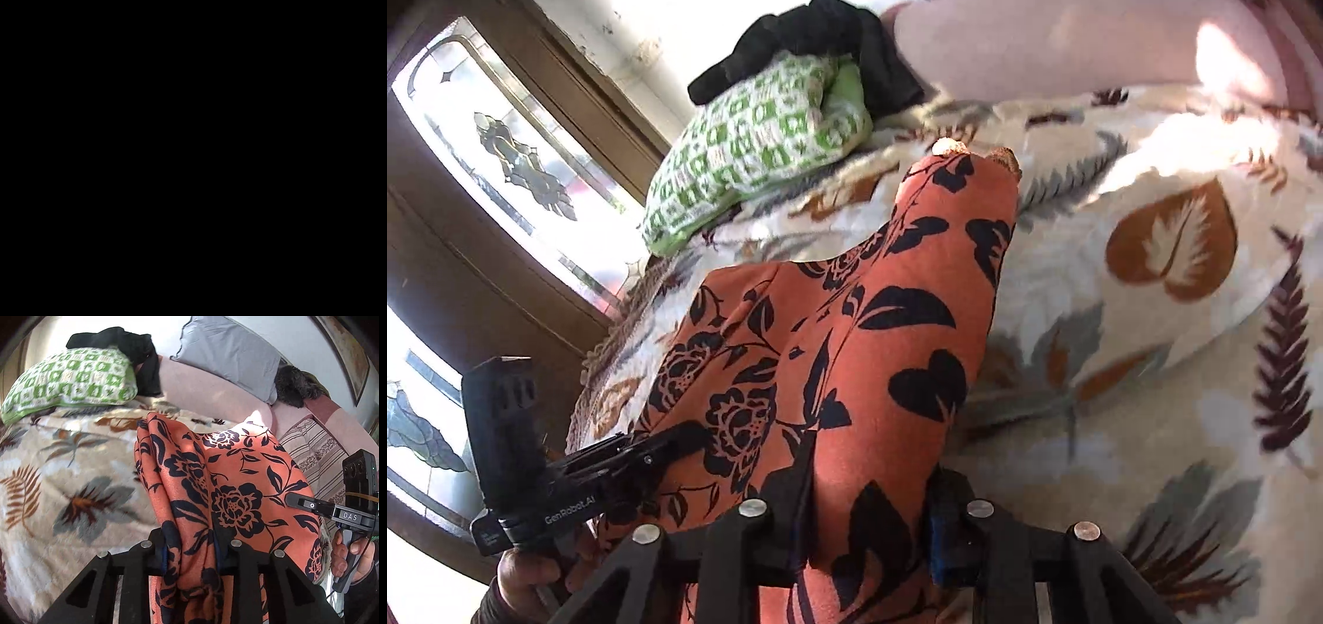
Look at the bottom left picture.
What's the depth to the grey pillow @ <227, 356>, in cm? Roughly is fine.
49 centimeters or so.
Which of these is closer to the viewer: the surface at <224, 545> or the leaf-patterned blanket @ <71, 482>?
That would be the surface at <224, 545>.
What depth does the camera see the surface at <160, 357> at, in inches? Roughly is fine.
Close to 19 inches.
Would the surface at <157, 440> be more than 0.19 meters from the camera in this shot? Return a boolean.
false
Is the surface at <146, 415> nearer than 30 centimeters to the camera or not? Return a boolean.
false
